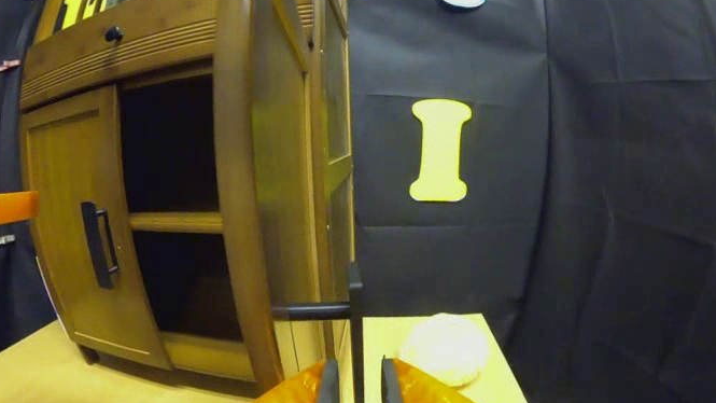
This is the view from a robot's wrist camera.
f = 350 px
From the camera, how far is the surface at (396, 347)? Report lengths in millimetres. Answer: That's 692 millimetres.
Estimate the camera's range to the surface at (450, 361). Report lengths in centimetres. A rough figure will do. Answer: Somewhere near 52 centimetres.
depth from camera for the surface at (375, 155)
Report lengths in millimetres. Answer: Somewhere near 925 millimetres.
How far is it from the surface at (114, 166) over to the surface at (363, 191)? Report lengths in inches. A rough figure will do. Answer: It comes to 26 inches.
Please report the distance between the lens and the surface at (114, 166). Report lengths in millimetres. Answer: 395 millimetres from the camera.
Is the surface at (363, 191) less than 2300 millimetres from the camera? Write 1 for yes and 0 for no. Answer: 1
